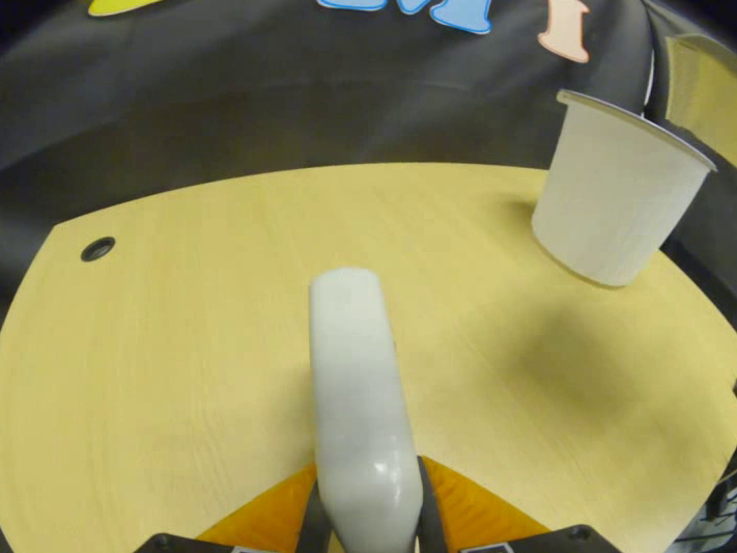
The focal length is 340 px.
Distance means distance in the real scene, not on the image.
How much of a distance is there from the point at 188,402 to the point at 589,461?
0.353 meters

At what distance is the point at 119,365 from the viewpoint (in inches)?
9.08

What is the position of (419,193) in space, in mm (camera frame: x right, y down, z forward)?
(84, -159, 533)

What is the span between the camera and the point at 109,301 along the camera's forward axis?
28.7 centimetres

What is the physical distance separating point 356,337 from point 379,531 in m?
0.086

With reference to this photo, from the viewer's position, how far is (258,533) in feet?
0.223

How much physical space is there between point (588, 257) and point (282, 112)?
1.677 ft

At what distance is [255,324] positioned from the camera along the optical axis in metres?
0.289

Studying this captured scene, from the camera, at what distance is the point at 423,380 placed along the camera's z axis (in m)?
0.260

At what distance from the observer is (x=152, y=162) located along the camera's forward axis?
1.363 ft

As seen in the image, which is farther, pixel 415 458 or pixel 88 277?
pixel 88 277

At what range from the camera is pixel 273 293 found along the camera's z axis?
32.1cm

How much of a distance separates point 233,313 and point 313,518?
0.247 meters

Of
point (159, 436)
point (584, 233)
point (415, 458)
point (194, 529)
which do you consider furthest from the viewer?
point (584, 233)

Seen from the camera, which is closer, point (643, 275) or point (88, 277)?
point (88, 277)

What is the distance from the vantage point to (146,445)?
7.10 inches

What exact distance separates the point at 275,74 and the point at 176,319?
1.338ft

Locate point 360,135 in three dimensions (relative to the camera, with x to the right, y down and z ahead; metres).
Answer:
(-0.014, -0.285, 0.535)

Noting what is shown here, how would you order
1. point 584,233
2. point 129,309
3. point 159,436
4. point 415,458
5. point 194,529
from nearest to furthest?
point 415,458 → point 194,529 → point 159,436 → point 129,309 → point 584,233

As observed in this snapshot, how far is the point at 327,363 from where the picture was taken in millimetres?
123

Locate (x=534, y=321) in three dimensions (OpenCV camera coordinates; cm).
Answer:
(18.4, 5.2, 32.9)

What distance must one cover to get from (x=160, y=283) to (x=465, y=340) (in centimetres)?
33.3

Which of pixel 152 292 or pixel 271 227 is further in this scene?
pixel 271 227
